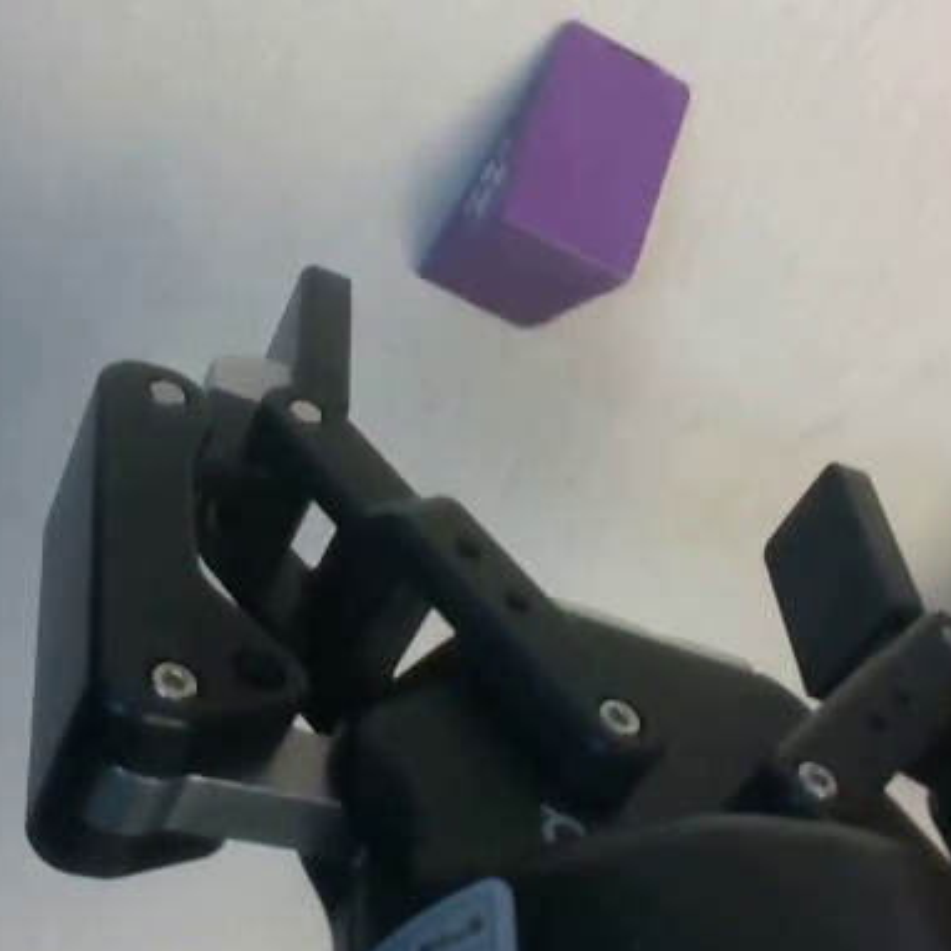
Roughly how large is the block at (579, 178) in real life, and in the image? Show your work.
Actual size ≈ 5.8 cm
Edges: (499, 315), (649, 60)
Size in the image = sqrt((649 - 499)^2 + (315 - 60)^2) = 296 px
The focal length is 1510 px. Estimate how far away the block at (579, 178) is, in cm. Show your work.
Distance from the camera = focal length * actual size / size in the image = 1510 * 5.8 / 296 = 29.6 cm
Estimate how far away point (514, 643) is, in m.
0.147
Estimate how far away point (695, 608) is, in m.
0.375
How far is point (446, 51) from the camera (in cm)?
28.8
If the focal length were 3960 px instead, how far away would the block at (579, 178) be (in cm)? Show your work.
Distance from the camera = focal length * actual size / size in the image = 3960 * 5.8 / 296 = 77.6 cm
